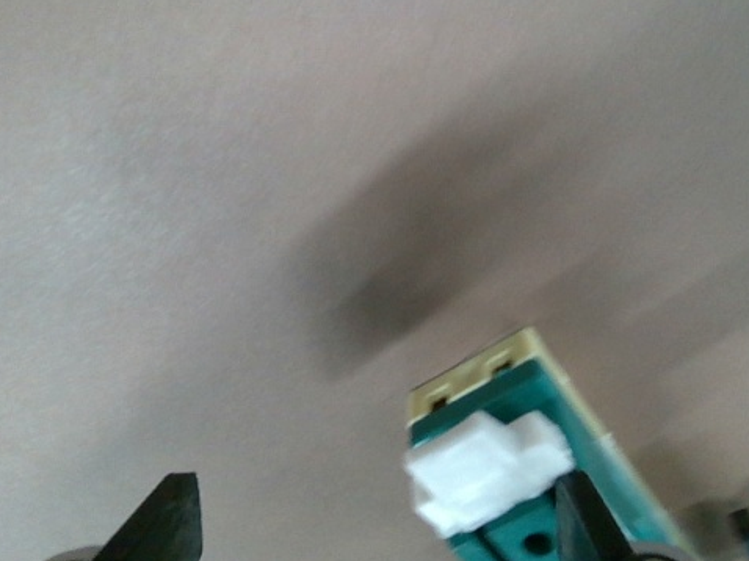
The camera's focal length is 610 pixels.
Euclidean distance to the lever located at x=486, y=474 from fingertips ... 3 cm.
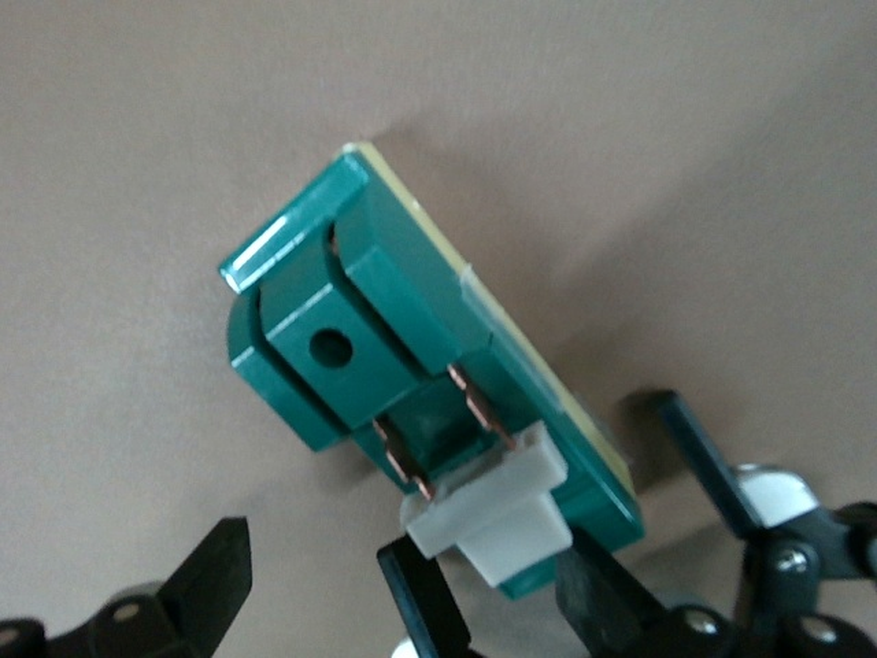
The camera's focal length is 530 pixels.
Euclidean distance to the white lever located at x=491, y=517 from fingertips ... 5 cm.
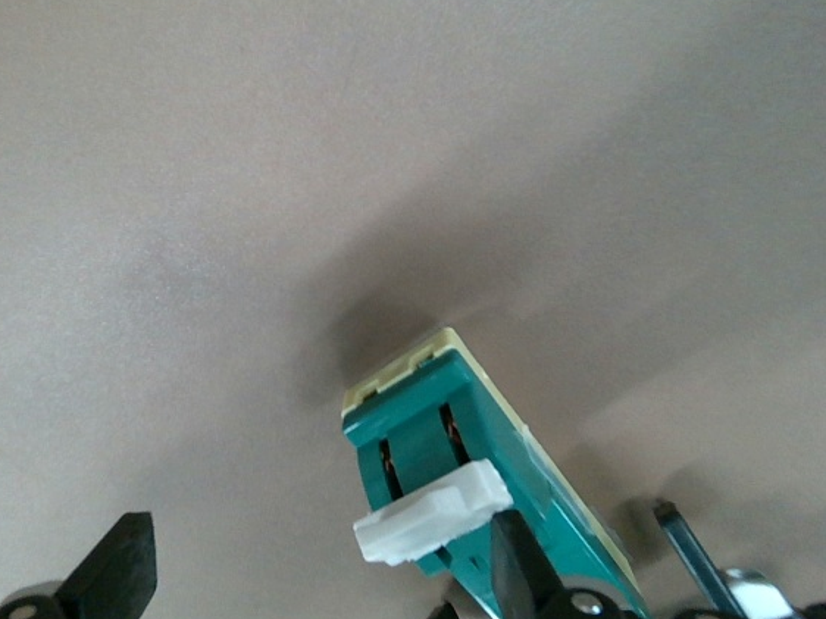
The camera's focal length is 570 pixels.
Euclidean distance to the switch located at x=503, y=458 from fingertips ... 5 cm.
